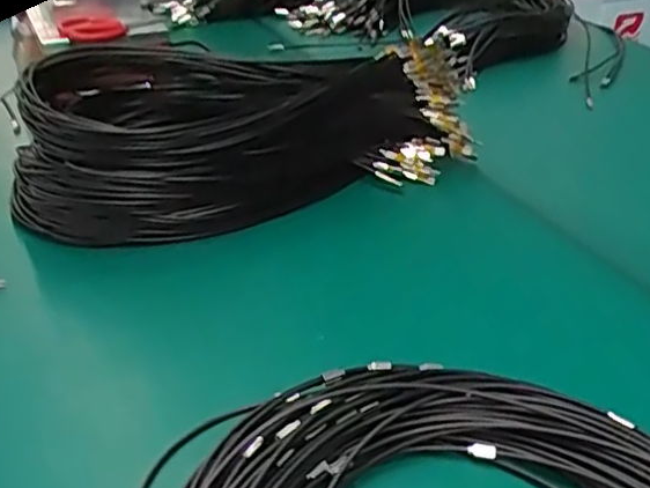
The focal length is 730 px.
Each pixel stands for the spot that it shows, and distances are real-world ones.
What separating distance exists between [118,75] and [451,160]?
1.251ft

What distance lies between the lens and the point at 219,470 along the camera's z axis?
42.4 cm

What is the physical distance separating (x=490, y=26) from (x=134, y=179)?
73.2 cm

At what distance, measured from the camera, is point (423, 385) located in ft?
1.573

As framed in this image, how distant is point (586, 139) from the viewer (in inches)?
45.31

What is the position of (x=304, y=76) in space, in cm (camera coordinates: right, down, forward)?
(-2.1, -17.8, 77.3)

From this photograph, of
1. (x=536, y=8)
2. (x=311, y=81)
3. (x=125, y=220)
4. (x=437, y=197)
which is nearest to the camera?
(x=125, y=220)

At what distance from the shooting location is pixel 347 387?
470mm

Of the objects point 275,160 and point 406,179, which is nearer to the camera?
point 275,160

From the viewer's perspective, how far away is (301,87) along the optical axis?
77.1cm

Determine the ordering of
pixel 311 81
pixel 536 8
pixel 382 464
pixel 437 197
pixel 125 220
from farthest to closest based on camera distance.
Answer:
pixel 536 8, pixel 437 197, pixel 311 81, pixel 125 220, pixel 382 464

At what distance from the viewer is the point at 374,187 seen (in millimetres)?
815

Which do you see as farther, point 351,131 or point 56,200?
point 351,131

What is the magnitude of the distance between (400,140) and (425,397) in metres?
0.412

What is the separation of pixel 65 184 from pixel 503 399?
439 mm

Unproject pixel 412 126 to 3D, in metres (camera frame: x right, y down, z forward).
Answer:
(0.099, -0.132, 0.819)

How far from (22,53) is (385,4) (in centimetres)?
63.8

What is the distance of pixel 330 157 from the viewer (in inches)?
30.35

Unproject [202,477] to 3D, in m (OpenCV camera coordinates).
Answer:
(-0.071, 0.136, 0.426)

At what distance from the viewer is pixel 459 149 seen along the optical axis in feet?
2.786

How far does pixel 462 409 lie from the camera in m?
0.475

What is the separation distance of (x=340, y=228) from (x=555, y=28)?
2.282ft

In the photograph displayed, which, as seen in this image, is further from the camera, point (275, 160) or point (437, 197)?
point (437, 197)
